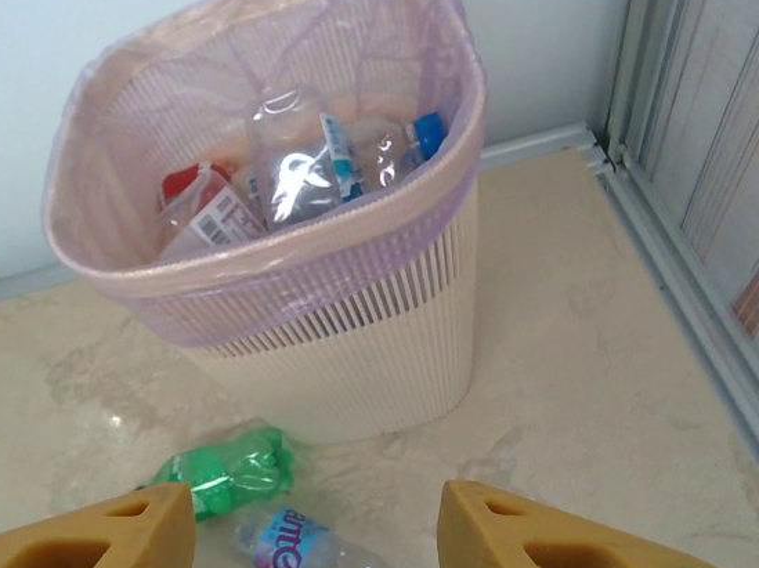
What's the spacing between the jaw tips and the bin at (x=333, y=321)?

Approximately 218 mm.

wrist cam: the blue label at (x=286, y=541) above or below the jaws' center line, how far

Down by 259 mm.

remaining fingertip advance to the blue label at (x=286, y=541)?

Approximately 211 mm.

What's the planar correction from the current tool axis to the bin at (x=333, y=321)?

Right by 8 mm, down by 73 mm.

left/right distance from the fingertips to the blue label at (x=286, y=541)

Left by 23 mm.

